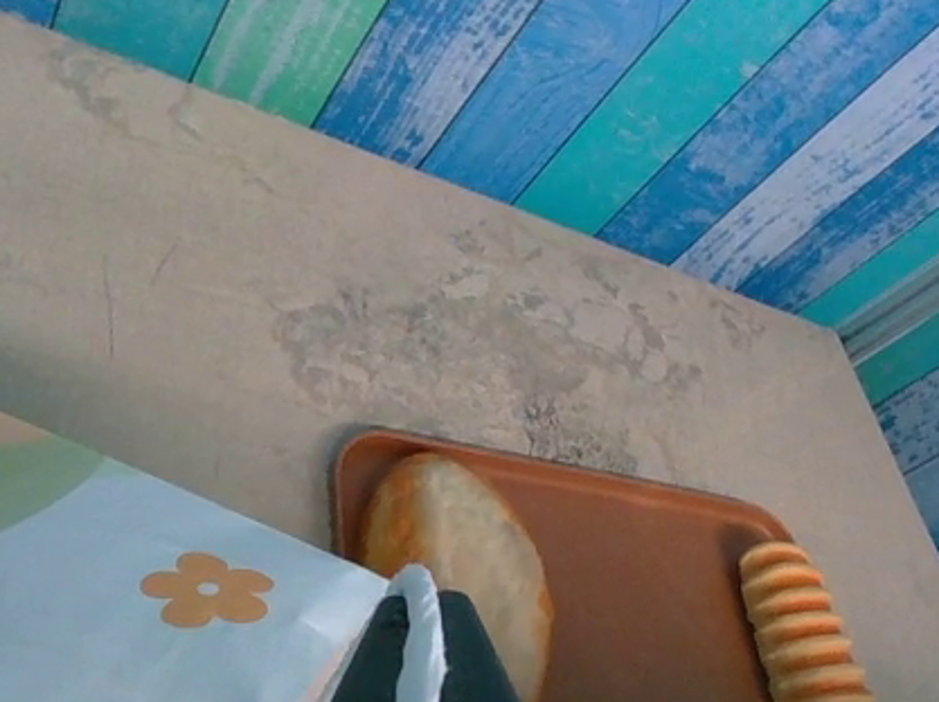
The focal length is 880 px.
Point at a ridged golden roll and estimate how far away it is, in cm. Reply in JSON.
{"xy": [823, 696], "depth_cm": 52.7}
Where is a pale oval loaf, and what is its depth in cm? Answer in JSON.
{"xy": [437, 516], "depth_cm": 42.4}
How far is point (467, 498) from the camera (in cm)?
43.9
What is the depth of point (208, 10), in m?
0.58
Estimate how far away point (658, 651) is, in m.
0.52
